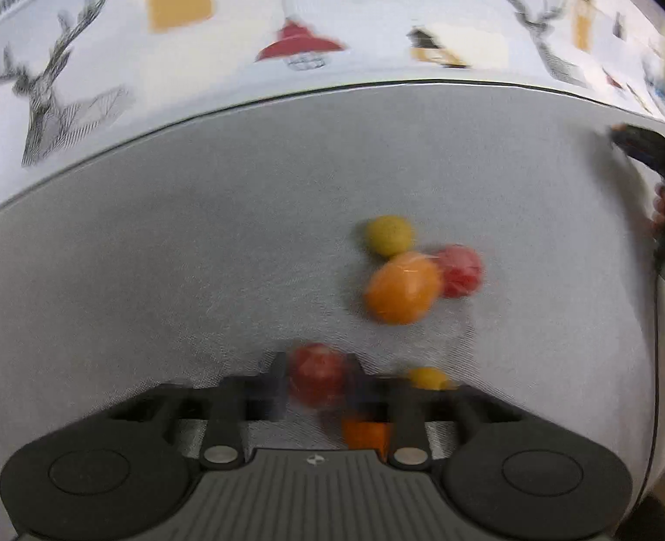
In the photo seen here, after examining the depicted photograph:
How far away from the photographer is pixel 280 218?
18.9 cm

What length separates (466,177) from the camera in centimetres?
21.7

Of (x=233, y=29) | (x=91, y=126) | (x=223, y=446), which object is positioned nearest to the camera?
(x=223, y=446)

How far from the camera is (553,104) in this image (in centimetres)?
28.0

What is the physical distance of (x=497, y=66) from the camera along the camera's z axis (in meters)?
0.28

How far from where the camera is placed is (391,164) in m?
0.21

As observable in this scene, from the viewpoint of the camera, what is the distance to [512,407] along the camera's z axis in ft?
0.25

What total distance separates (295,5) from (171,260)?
0.877ft

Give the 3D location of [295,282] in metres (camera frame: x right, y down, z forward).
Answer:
(-0.020, 0.007, 0.178)

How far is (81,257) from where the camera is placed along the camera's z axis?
16.4cm

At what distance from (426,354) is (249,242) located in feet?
0.39

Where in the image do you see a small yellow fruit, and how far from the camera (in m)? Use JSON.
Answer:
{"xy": [427, 378], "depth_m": 0.153}

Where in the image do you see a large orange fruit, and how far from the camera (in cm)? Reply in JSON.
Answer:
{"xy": [401, 288], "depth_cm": 15.8}

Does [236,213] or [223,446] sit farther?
[236,213]

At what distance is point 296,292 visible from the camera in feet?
0.58

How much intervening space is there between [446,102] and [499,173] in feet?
0.26

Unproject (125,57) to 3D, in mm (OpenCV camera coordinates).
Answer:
(-188, -200, 204)

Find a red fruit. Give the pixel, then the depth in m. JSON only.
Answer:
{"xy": [319, 374], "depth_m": 0.129}

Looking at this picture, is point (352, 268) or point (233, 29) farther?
point (233, 29)

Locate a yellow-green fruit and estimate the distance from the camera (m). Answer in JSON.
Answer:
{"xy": [388, 235], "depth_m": 0.177}

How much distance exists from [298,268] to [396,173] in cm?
9.5
